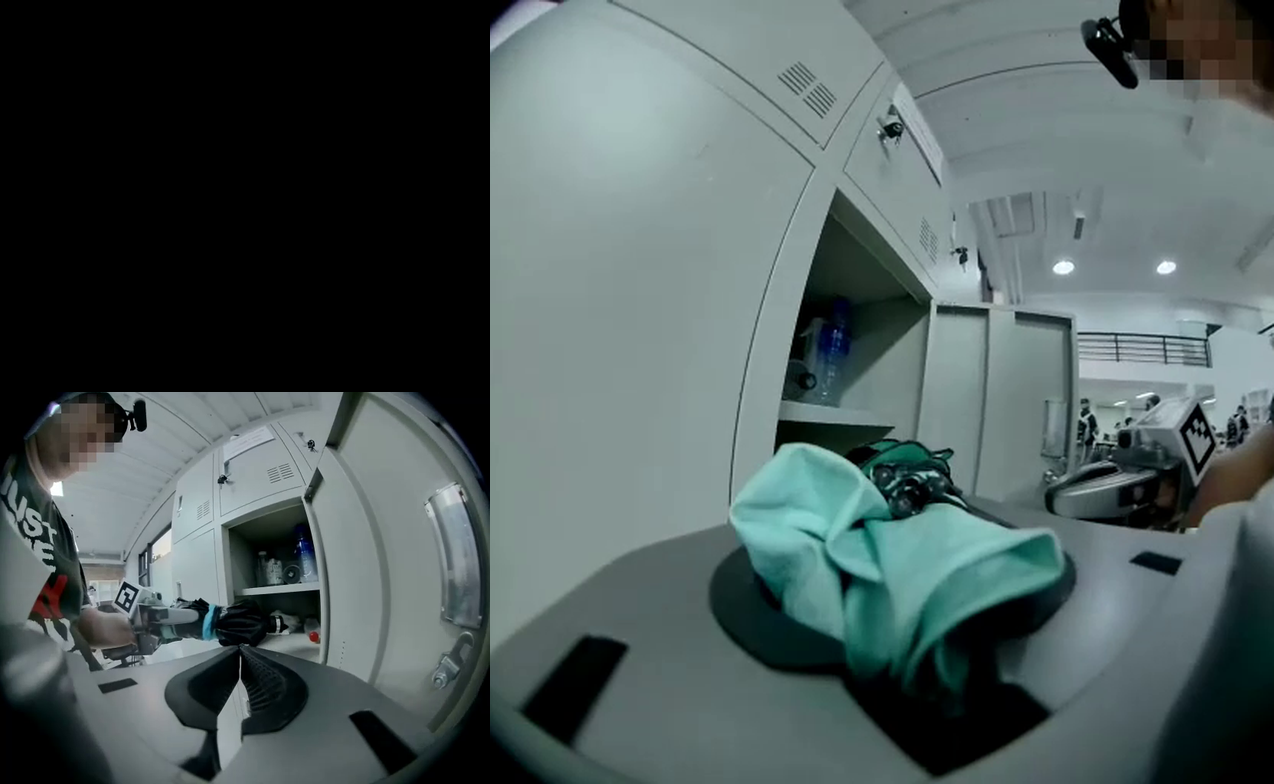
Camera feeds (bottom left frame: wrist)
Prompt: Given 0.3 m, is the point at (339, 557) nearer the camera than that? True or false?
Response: True

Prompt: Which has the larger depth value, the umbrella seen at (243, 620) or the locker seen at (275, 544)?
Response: locker

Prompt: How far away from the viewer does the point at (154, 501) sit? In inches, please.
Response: 57.2

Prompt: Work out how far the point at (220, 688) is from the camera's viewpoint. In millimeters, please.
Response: 75

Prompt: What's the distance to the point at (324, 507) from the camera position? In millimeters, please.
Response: 168

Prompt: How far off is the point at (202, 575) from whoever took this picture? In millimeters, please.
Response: 382

